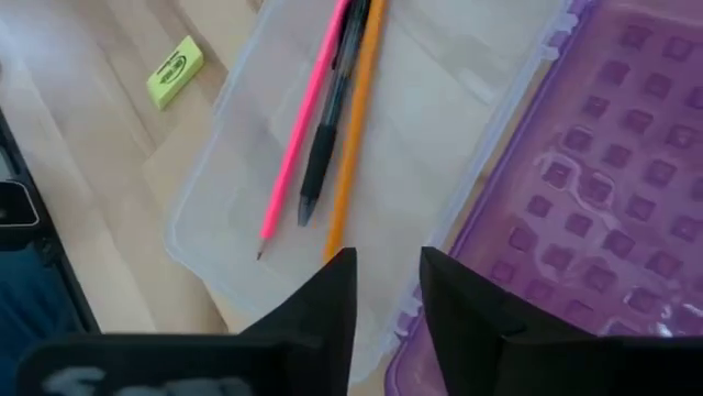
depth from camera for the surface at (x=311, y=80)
19.8cm
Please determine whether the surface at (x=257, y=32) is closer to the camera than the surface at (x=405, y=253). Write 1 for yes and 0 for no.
0
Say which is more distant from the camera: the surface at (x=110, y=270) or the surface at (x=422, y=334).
the surface at (x=110, y=270)
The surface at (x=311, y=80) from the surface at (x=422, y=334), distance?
14.5cm
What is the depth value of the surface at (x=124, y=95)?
25.5cm
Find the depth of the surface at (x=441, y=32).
18.2cm
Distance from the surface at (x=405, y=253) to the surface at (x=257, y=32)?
16.3cm
